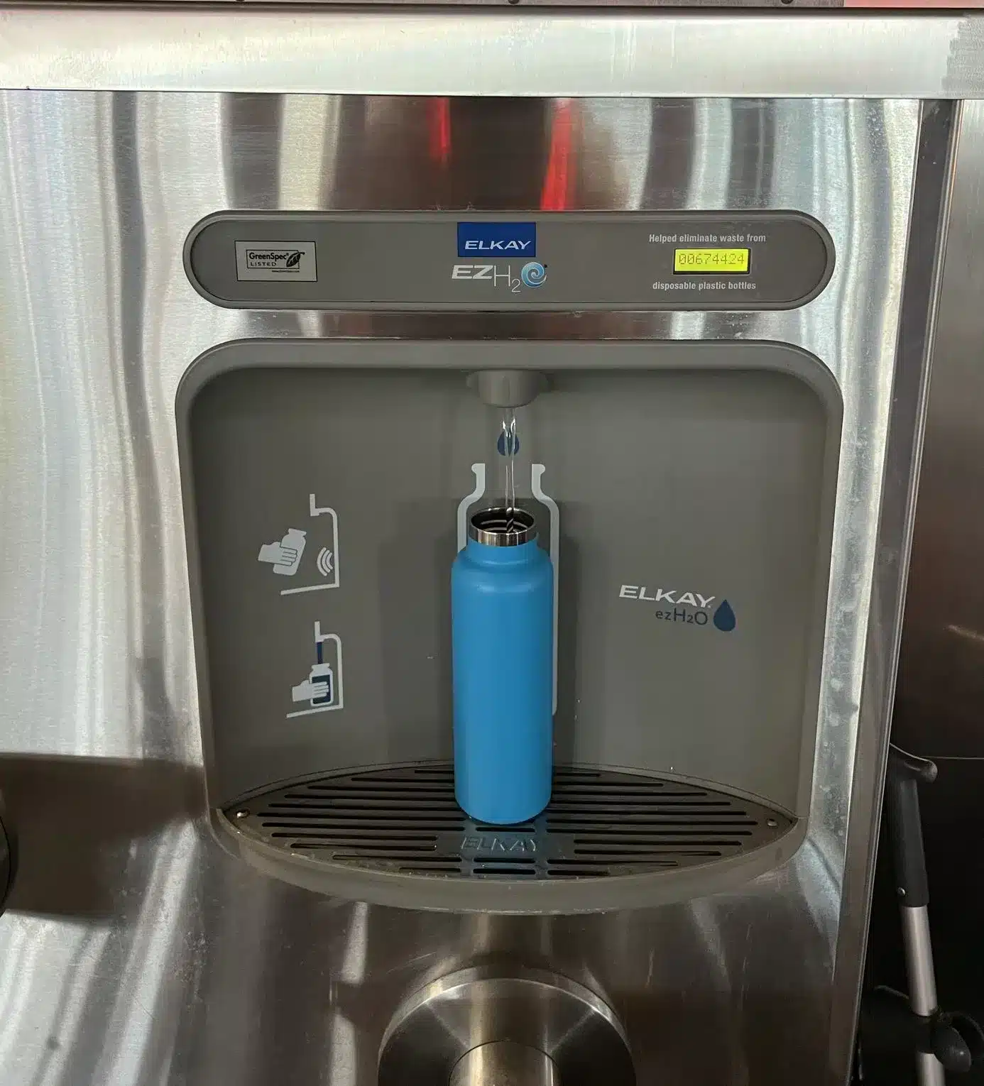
**Question:** how far away is the drain grate at 526,849 from the camera in this shot
(in m) Round it. Just the number.
**Answer:** 1.3

**Question:** Depth check: which is nearer the camera, the dispenser nozzle at 507,385 or the black handle at 907,825?
**Answer:** dispenser nozzle

**Question:** Could you tell me how long the drain grate at 526,849 is in the real world? (in m) Round it. Just the number.
**Answer:** 0.4

**Question:** how far away is the blue elkay logo badge at 498,239 from the camera in this shot
(in m) Round it. Just the number.
**Answer:** 1.1

**Question:** width check, the blue water bottle at 503,669 vs 0.2 m: is it wider
Answer yes or no.
**Answer:** No.

